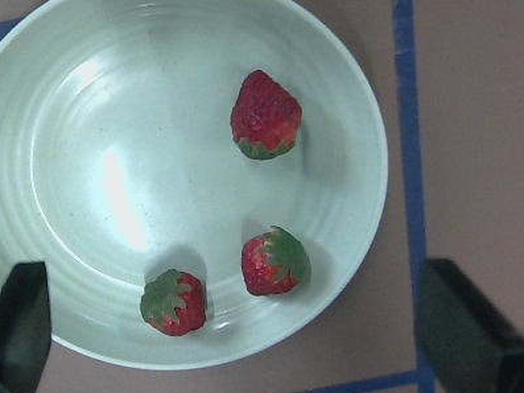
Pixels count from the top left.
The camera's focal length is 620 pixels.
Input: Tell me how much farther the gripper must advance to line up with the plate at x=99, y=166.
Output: About 0.135 m
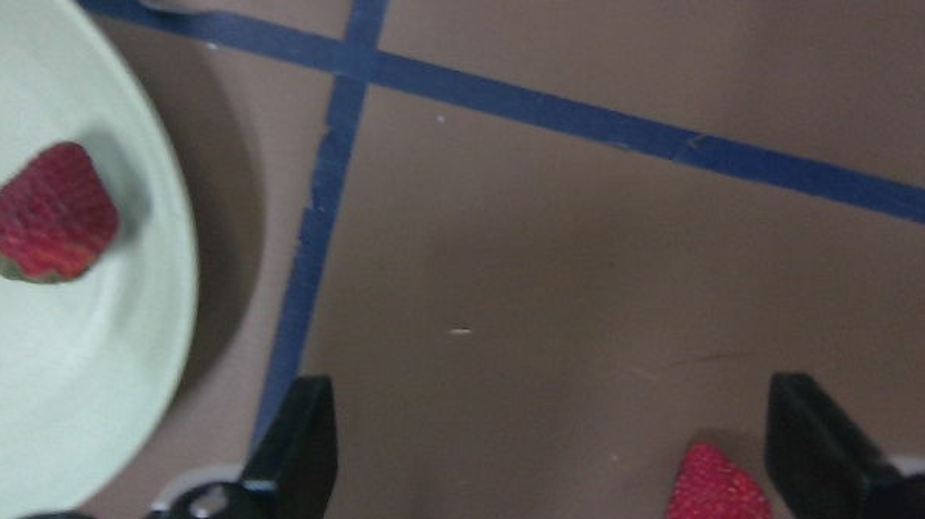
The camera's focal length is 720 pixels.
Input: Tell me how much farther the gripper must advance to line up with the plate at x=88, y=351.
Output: About 0.054 m
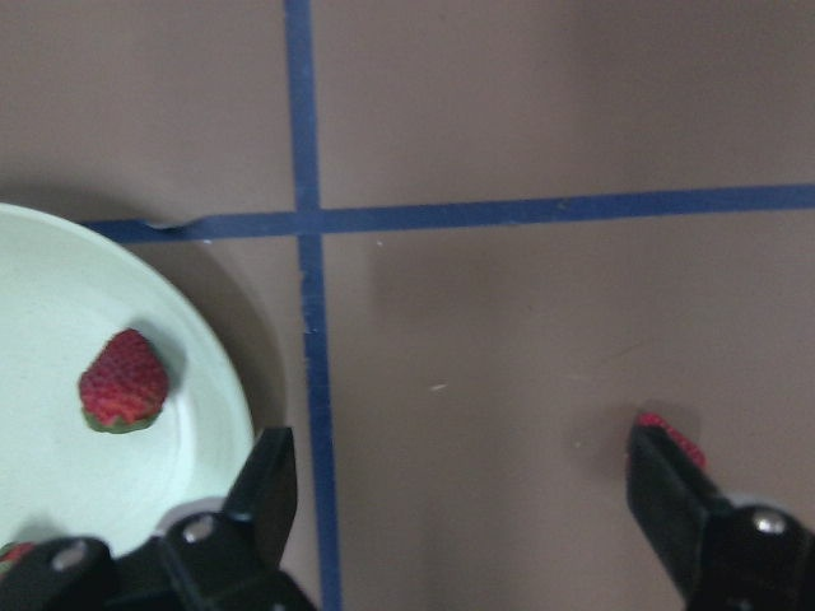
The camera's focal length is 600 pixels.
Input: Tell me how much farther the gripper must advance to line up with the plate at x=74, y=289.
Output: About 0.077 m
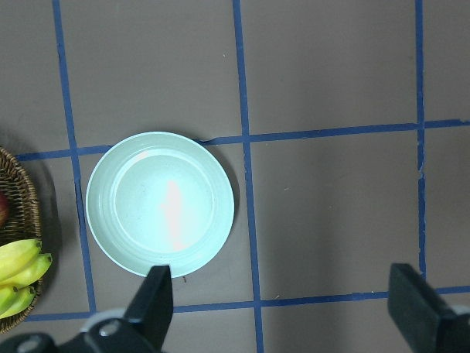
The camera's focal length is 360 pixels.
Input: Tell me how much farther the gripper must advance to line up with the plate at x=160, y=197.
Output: About 0.333 m
